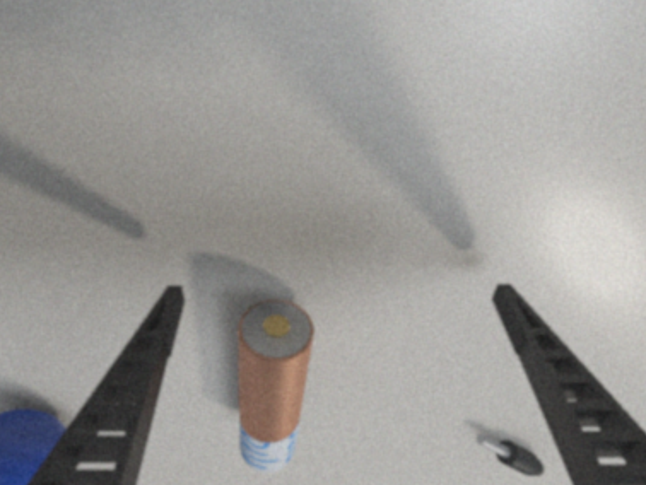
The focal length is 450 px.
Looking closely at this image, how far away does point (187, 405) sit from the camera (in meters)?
0.171

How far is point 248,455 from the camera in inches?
6.14

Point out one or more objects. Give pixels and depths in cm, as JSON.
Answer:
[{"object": "plug", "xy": [513, 456], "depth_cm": 18.3}, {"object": "battery", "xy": [272, 381], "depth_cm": 12.1}]

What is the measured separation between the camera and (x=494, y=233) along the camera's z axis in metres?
0.115

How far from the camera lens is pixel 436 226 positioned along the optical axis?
0.113 meters

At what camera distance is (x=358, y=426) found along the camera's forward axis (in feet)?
0.597

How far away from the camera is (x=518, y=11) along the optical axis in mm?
80

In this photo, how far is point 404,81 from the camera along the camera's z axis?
3.47 inches

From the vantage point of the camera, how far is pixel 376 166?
10.1 centimetres
